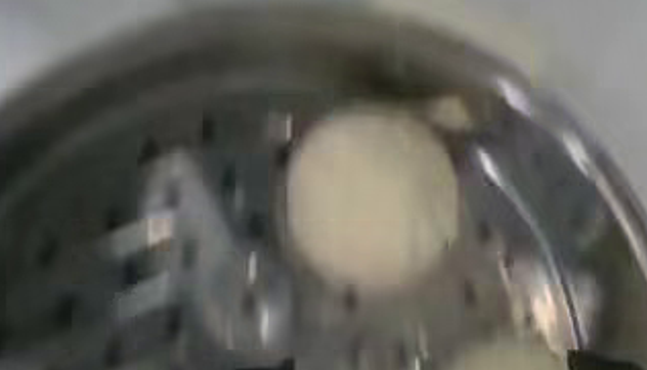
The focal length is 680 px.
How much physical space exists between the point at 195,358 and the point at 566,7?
0.397 m

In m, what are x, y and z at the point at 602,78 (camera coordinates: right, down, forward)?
(0.220, -0.084, 0.512)

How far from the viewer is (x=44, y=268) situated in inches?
10.66

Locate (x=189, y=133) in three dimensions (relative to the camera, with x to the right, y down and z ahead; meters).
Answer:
(-0.054, -0.021, 0.285)

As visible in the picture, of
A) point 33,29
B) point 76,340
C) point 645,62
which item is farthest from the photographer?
point 645,62

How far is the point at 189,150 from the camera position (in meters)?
0.287

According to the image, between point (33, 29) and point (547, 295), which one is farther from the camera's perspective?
point (33, 29)

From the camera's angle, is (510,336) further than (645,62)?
No

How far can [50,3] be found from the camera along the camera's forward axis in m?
0.432

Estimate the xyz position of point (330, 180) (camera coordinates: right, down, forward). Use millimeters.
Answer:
(4, -1, 273)

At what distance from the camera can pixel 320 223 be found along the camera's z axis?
27.5cm

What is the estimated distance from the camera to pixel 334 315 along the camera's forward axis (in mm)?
284

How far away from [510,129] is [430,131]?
0.106ft

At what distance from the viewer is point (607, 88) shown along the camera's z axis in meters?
0.511

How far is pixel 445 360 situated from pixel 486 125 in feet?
0.331

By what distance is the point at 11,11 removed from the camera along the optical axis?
1.399 feet

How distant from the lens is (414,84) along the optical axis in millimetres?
258

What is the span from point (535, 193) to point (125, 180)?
16.8 centimetres

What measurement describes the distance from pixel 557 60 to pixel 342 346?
0.325 meters

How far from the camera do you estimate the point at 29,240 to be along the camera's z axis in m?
0.267

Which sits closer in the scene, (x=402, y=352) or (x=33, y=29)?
(x=402, y=352)

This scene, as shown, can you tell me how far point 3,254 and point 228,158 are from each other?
0.090m

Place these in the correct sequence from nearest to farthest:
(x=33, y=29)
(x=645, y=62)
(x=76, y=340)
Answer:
1. (x=76, y=340)
2. (x=33, y=29)
3. (x=645, y=62)
